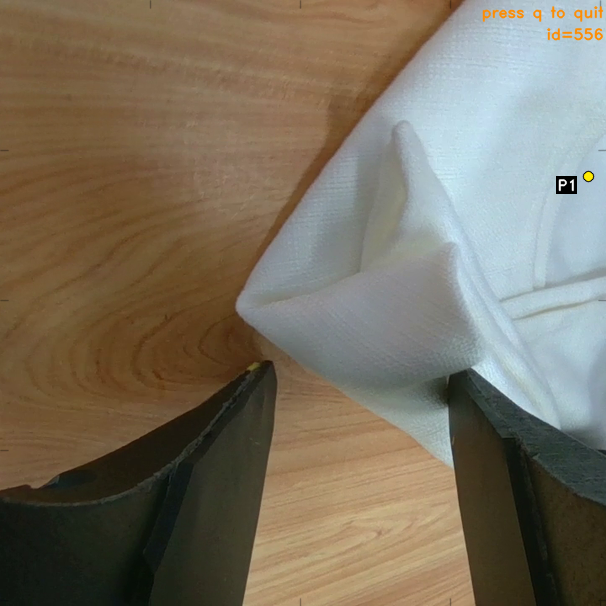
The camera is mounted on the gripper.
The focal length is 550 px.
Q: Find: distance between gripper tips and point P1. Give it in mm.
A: 117
